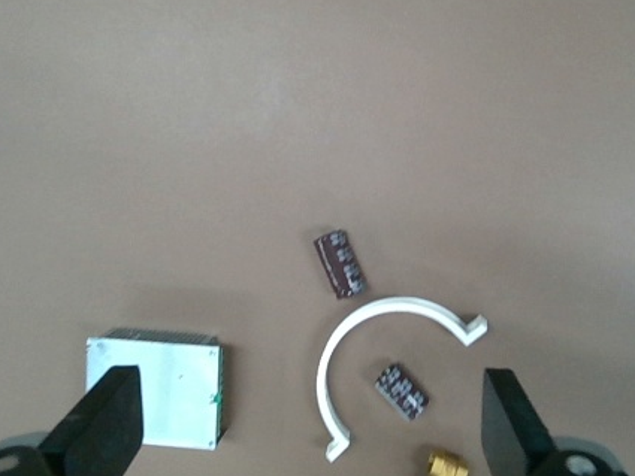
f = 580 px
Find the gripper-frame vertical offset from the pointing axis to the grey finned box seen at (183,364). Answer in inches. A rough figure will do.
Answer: 6 down
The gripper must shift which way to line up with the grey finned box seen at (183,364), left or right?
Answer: left
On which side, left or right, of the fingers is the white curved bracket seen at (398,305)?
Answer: right
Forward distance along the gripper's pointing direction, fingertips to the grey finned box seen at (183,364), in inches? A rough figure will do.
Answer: 15
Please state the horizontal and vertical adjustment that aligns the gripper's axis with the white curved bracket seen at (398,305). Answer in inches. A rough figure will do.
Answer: 2 right, 4 down
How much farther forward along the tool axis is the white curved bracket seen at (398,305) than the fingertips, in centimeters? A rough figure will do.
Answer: 38
